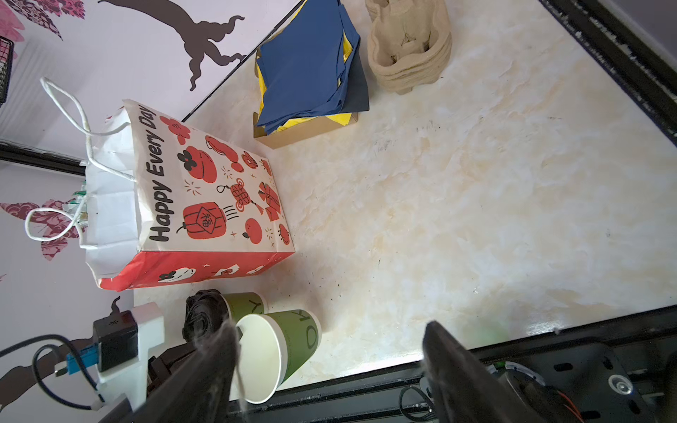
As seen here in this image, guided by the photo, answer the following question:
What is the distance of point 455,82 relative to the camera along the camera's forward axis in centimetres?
36.0

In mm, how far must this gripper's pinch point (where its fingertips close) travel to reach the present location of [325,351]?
352

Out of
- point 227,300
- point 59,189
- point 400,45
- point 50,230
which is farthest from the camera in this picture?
point 59,189

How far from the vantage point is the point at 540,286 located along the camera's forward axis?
10.93 inches

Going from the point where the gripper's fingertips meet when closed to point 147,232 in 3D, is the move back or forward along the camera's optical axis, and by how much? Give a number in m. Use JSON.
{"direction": "forward", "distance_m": 0.143}

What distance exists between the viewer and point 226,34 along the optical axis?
0.613 meters

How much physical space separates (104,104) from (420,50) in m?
0.832

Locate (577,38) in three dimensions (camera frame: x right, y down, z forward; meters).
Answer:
(0.316, -0.193, 0.301)

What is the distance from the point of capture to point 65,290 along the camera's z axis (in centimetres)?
65.9

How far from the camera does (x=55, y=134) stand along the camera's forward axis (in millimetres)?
691

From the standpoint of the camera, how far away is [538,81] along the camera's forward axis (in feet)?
1.015

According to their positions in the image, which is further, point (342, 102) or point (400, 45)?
point (400, 45)

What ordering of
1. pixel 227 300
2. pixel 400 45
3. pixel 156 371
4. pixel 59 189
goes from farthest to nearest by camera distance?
pixel 59 189, pixel 227 300, pixel 400 45, pixel 156 371

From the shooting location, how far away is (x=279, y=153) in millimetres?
517

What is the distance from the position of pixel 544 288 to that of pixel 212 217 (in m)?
0.410

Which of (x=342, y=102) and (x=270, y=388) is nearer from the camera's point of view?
(x=270, y=388)

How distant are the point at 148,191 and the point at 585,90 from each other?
51.4cm

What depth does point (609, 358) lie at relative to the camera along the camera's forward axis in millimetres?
238

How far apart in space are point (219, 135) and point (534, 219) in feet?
2.191

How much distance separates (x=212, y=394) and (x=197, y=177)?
0.291 m

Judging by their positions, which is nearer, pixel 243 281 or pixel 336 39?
pixel 336 39

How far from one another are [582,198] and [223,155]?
0.486 m

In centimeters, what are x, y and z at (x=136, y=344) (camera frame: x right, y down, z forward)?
(-16.8, 11.8, 20.8)

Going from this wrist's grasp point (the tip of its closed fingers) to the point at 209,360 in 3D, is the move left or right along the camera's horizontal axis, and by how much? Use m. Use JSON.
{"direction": "left", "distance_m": 0.038}

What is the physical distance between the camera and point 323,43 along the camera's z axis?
43.0 centimetres

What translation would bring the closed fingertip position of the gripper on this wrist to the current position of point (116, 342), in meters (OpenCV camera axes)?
(-0.174, 0.060, 0.102)

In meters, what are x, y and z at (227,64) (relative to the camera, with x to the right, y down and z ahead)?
(-0.288, -0.363, 0.675)
